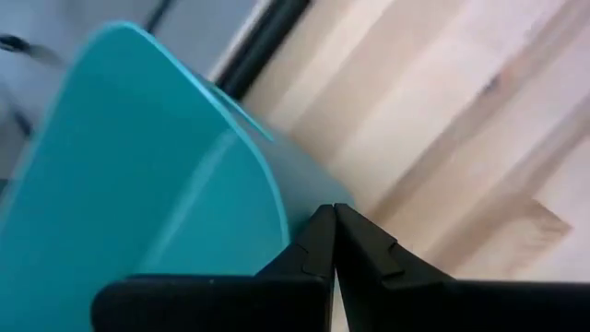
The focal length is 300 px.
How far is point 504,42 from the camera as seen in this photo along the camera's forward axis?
186mm

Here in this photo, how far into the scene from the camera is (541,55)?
0.18 m

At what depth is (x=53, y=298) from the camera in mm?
226

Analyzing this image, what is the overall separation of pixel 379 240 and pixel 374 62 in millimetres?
173

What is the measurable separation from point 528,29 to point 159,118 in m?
0.24

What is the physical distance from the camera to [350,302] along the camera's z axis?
8.0 cm

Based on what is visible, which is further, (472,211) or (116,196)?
(116,196)

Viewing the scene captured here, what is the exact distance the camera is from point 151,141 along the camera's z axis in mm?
216

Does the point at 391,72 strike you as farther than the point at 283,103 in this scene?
No

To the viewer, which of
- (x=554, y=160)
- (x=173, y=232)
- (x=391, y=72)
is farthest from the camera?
(x=173, y=232)

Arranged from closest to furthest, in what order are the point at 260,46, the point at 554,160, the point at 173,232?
1. the point at 554,160
2. the point at 260,46
3. the point at 173,232

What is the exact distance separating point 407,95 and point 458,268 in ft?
0.39

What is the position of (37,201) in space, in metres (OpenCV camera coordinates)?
(-0.161, 0.020, 0.183)

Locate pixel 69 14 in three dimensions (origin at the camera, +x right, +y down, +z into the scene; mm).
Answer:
(-1214, -824, 1568)

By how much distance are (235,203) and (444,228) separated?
0.16m

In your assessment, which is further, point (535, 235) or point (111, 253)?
point (111, 253)

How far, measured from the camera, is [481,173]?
18.7cm

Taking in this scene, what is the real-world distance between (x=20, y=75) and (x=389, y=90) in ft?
7.50

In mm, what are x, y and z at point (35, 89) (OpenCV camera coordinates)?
(-1465, -443, 1646)

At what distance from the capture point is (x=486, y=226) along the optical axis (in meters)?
0.18

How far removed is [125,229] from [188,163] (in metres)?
0.07

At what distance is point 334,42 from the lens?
22.7 centimetres

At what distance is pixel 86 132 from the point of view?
0.18 m
